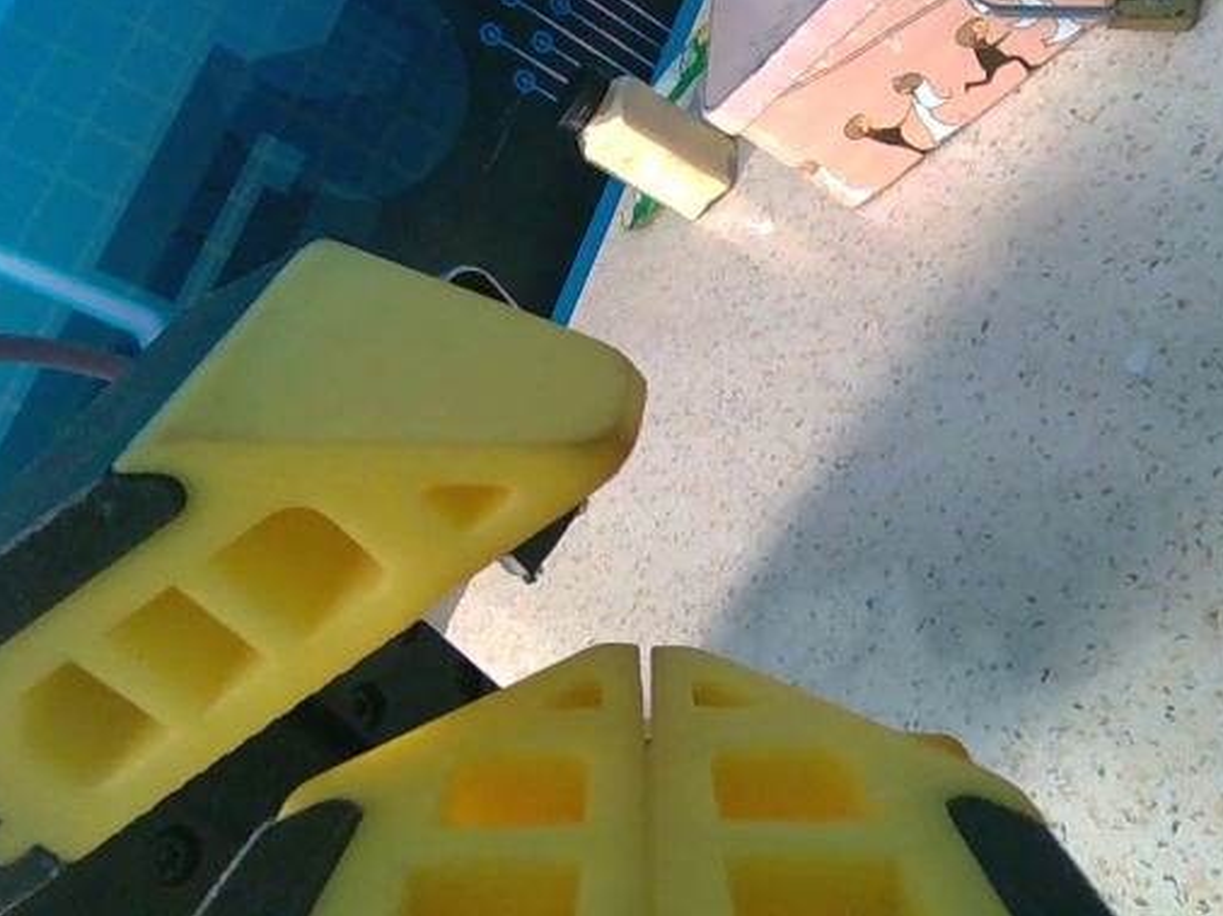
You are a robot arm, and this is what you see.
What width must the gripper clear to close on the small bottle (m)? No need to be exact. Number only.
0.05
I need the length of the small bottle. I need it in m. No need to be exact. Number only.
0.10
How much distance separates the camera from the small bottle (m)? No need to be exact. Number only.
0.53
